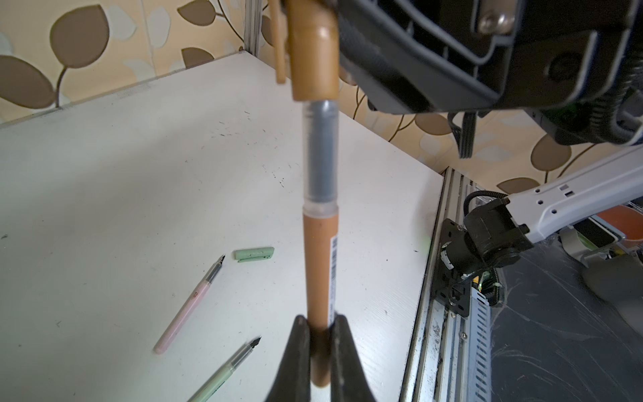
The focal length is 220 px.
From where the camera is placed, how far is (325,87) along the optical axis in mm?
55

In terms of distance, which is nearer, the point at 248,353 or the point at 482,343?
the point at 248,353

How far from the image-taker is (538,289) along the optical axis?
48.6cm

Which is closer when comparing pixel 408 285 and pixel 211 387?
pixel 211 387

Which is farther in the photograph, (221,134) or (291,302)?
(221,134)

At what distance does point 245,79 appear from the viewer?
0.62m

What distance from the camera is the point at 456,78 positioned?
7.0 cm

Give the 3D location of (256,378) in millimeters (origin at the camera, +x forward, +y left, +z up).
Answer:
(270, 78, -201)

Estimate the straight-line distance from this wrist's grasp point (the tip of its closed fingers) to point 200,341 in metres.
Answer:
0.26

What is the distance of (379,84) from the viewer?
0.09 meters

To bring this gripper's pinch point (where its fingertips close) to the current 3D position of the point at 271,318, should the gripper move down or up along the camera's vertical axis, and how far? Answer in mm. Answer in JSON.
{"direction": "down", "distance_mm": 103}

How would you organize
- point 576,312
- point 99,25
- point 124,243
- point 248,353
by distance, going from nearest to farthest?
point 248,353 → point 124,243 → point 99,25 → point 576,312

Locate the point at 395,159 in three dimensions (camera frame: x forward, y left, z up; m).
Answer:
(0.608, -0.201, 0.102)

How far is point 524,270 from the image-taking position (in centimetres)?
50.7

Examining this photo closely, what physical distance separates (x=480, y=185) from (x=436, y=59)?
2.412ft

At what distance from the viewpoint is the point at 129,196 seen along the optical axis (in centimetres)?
34.8

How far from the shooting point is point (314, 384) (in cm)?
9.5

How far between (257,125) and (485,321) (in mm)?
589

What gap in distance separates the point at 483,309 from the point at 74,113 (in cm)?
82.0

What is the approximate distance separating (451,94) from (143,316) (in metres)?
0.37

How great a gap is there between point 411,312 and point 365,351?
0.351 ft

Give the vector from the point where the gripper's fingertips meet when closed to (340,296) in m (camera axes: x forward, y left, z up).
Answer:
(0.262, -0.032, -0.093)

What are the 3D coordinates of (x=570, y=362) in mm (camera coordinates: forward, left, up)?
(406, -453, -275)

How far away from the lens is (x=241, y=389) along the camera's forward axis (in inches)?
10.26

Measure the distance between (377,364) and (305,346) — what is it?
30.9cm

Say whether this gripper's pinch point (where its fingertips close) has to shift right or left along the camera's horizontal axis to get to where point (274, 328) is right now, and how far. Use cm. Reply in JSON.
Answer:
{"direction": "left", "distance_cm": 6.3}

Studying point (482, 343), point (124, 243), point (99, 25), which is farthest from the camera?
point (99, 25)
